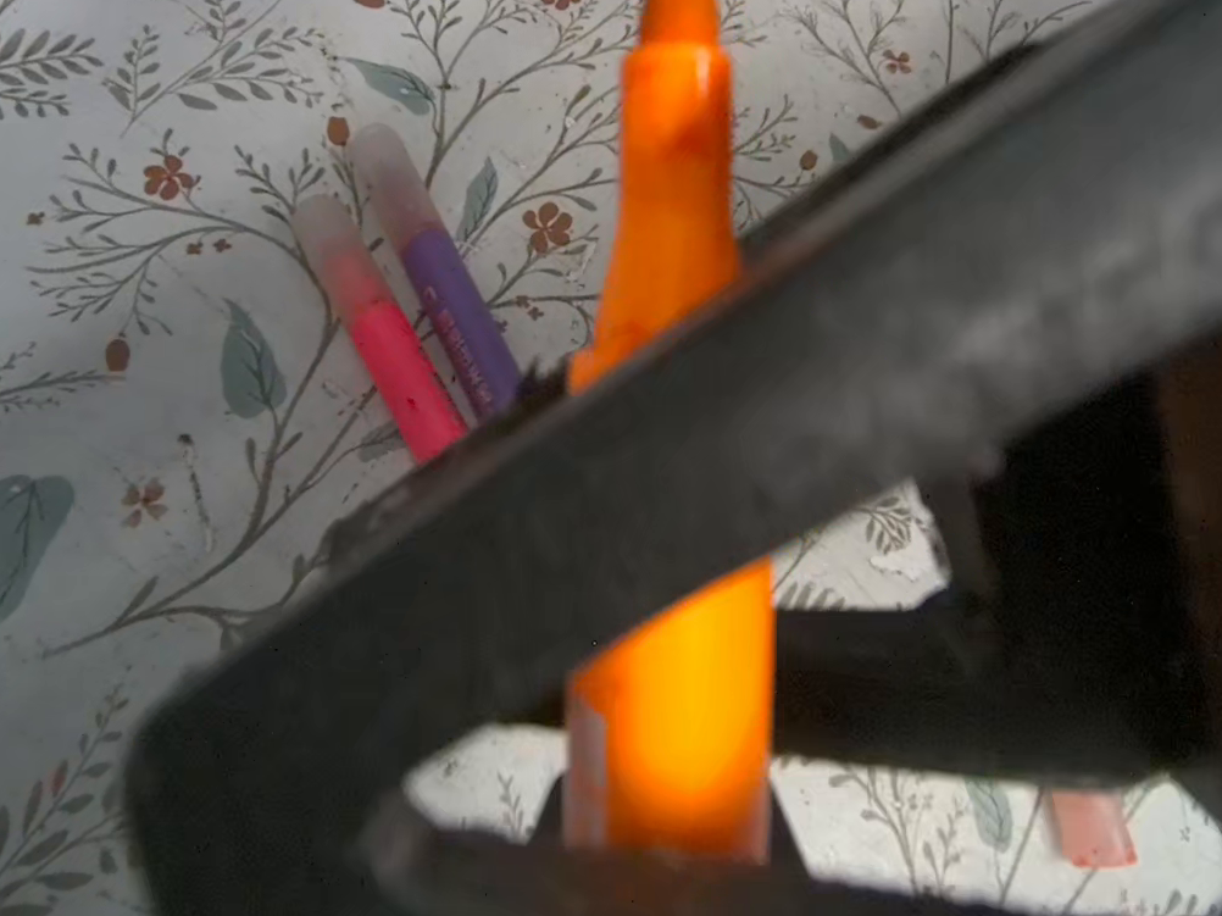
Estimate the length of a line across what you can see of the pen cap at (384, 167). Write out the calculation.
Actual span: about 3.6 cm
Opposite edges: (364, 127), (418, 234)
Span in the image = sqrt((418 - 364)^2 + (234 - 127)^2) = 120 px
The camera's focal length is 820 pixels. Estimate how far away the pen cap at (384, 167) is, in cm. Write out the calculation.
Depth = focal length * actual span / span in the image = 820 * 3.6 / 120 = 24.6 cm
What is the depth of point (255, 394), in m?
0.21
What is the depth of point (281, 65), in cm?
25.3
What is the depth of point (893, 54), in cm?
31.1
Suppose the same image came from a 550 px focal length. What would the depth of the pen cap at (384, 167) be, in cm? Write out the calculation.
Depth = focal length * actual span / span in the image = 550 * 3.6 / 120 = 16.5 cm
